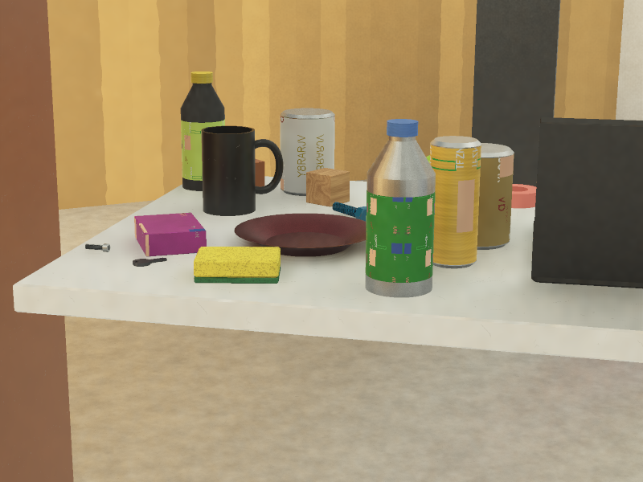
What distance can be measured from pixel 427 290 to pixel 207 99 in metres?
0.554

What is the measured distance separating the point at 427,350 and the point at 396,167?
85.42 inches

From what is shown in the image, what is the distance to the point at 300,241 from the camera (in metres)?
1.295

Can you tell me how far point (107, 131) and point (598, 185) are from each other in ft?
13.178

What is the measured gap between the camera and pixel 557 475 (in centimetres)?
245.9

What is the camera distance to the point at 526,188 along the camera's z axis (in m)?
1.509

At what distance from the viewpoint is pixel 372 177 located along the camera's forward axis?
1.093m

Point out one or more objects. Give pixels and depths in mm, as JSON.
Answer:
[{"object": "bottle", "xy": [400, 216], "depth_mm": 1086}, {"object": "box", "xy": [169, 234], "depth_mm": 1245}]

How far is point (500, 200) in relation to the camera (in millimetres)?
1266

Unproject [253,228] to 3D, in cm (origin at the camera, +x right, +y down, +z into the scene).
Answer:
(-7.8, -1.4, 131.4)

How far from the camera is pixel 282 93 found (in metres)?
5.188

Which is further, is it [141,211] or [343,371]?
[343,371]

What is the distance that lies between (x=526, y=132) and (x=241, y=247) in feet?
9.766

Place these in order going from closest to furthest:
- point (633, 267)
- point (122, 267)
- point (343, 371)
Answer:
point (633, 267) → point (122, 267) → point (343, 371)

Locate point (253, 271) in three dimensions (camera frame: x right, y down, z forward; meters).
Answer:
(-0.068, 0.031, 1.145)

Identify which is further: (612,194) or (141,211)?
(141,211)

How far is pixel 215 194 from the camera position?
4.675 ft

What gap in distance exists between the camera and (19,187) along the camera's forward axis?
164.3 centimetres
